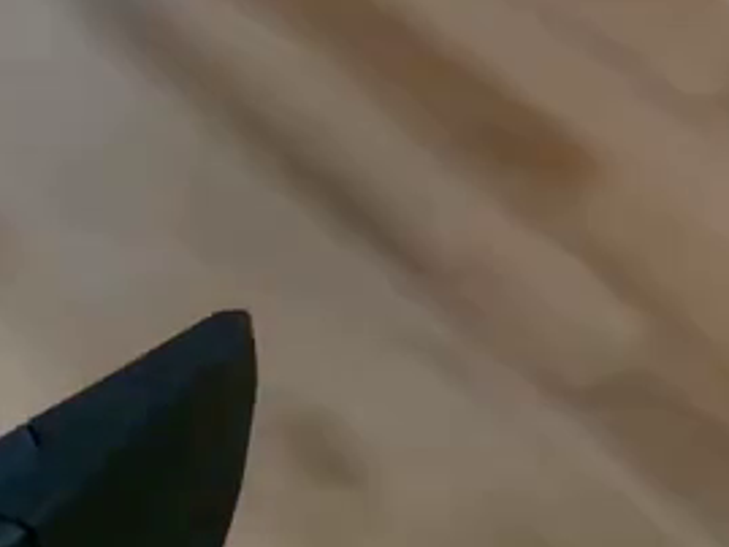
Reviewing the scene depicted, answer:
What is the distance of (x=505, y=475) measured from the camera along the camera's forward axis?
305mm

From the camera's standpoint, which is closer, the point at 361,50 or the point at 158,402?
the point at 158,402

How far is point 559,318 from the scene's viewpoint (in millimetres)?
317

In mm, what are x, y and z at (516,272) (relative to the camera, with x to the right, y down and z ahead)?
(57, -1, 324)

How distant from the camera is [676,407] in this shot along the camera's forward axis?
0.30m

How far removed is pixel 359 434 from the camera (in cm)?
31.8

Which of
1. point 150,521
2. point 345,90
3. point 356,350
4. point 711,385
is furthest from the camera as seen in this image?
point 345,90

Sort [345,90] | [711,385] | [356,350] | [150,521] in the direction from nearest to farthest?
[150,521] → [711,385] → [356,350] → [345,90]

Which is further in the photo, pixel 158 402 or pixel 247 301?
pixel 247 301

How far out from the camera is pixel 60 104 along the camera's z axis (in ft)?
1.25

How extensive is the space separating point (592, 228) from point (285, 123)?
13.0 centimetres

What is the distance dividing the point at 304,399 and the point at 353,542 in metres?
0.05

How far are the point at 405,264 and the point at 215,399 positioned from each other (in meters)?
0.24

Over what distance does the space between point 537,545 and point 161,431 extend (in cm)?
24.1

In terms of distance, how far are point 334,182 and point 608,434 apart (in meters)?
0.14

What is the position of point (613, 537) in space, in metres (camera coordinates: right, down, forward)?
(0.084, 0.088, 0.293)

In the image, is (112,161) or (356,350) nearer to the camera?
(356,350)

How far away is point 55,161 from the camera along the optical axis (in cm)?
37.3

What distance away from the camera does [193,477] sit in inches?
3.54

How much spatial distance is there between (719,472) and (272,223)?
187 millimetres

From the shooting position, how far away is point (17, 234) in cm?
36.6

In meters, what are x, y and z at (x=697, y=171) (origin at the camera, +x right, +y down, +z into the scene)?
(0.128, -0.039, 0.322)

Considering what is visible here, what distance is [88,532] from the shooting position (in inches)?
2.78
